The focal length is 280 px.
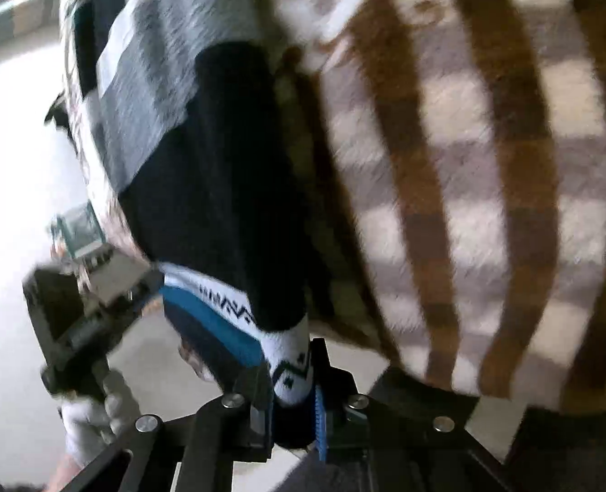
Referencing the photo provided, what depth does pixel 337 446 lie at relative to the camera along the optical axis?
58mm

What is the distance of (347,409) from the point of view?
0.234ft

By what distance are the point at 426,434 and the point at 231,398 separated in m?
0.06

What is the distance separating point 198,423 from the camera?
0.204ft

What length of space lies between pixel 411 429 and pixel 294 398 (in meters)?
0.04

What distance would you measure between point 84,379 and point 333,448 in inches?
8.09

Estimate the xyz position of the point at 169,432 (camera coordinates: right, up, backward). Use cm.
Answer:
(-3.9, -5.4, -6.1)

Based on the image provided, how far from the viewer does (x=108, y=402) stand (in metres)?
0.15

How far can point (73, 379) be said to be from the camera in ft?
0.46

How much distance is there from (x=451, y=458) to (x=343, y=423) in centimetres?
3.3

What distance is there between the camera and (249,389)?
0.08 meters

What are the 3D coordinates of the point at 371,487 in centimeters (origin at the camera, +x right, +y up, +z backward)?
(1.6, -5.2, -4.2)

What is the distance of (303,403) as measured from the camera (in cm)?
8.1

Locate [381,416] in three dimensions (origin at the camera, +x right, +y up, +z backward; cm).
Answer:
(2.3, -4.7, -6.5)

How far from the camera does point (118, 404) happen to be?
0.16 metres

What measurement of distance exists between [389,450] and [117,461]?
0.07 metres

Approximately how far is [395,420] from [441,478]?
0.02 meters

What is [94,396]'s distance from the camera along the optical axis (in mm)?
149
